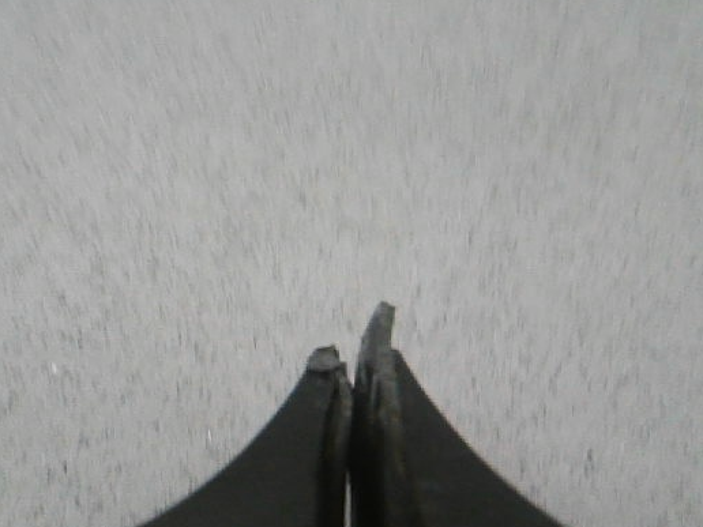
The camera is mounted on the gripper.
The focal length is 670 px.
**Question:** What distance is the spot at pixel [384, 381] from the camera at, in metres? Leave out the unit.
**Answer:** 0.104

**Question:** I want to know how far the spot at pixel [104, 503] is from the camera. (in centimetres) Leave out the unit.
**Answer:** 30.4

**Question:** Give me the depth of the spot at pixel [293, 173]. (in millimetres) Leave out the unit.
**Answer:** 395

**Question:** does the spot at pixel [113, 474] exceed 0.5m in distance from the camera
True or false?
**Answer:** false

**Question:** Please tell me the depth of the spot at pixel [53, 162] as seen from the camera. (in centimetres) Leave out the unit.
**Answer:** 40.2

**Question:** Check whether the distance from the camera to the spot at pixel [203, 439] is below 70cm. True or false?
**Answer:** true

